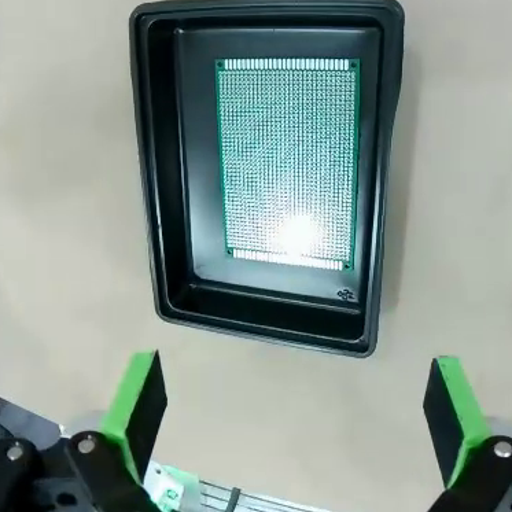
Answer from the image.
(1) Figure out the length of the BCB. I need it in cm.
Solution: 12.0 cm
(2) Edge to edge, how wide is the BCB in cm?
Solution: 7.8 cm
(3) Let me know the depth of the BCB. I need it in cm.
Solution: 27.1 cm
